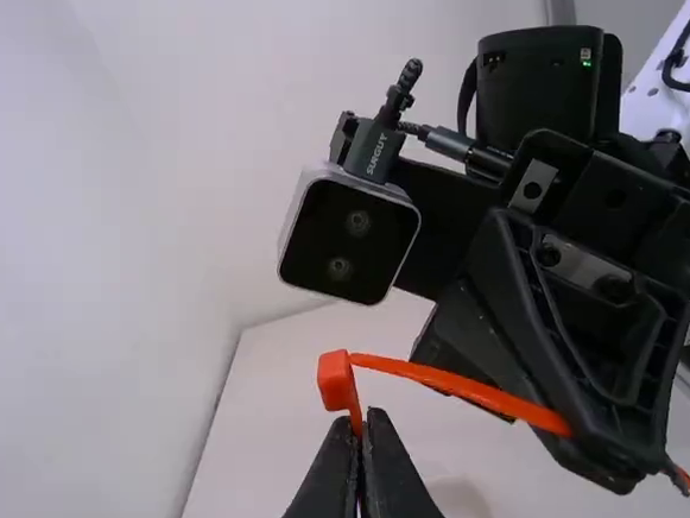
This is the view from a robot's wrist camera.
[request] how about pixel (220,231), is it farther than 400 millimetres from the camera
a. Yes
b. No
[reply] a. Yes
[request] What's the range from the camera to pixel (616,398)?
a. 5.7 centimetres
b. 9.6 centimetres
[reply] b. 9.6 centimetres
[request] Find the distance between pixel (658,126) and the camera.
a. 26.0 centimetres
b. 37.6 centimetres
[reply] a. 26.0 centimetres
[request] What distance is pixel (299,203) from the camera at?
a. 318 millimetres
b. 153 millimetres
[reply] b. 153 millimetres
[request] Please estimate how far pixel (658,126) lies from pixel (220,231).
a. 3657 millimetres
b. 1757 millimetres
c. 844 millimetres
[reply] c. 844 millimetres
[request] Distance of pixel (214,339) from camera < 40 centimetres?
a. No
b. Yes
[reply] a. No
